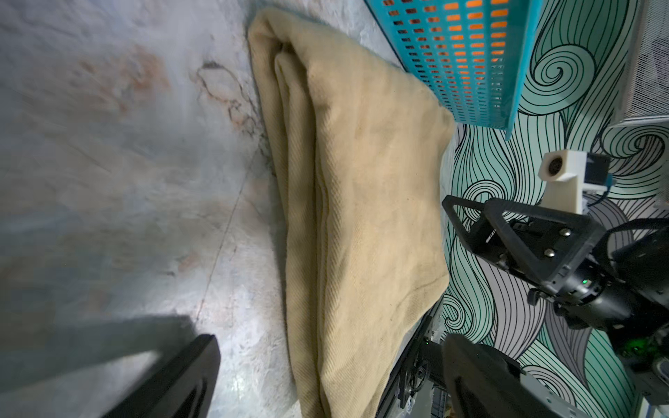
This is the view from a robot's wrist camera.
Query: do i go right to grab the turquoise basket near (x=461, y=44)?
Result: Yep
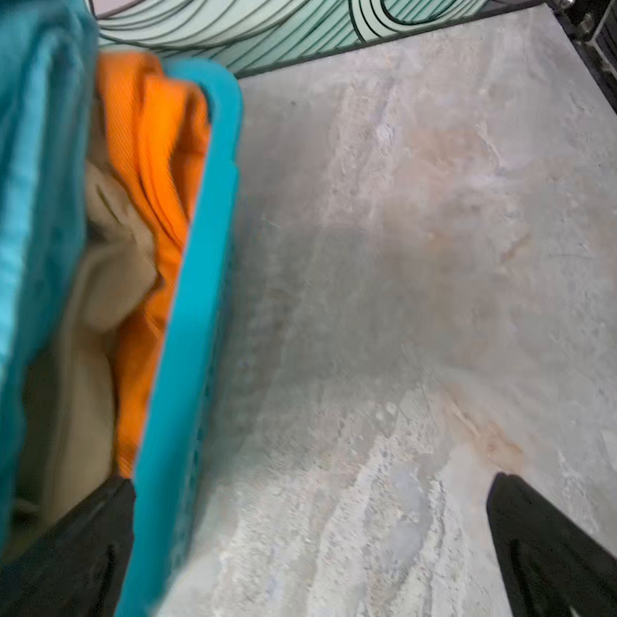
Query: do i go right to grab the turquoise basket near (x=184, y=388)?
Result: Nope
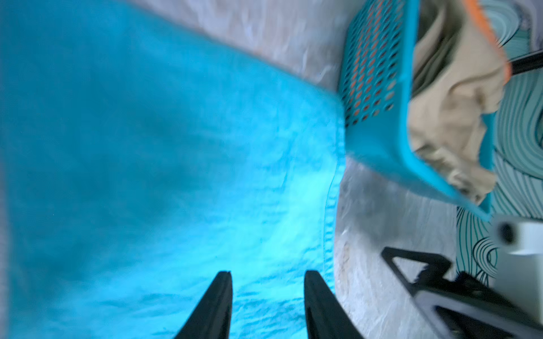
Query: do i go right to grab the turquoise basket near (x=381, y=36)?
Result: Yep
